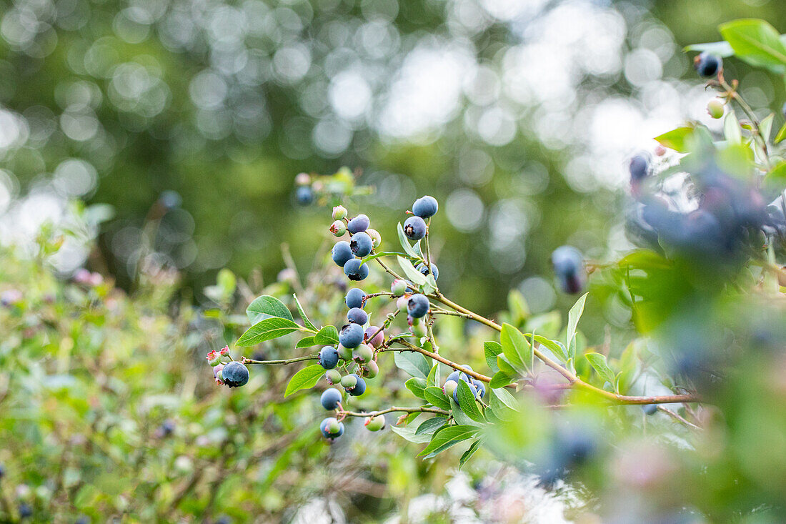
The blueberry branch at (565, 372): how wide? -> The blueberry branch at (565, 372) has a width of 0.4 centimeters.
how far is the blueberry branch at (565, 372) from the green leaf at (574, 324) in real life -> In the real scene, the green leaf at (574, 324) and the blueberry branch at (565, 372) are separated by 4.3 centimeters, point to point.
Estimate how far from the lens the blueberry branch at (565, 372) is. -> The depth of the blueberry branch at (565, 372) is 33.6 centimeters.
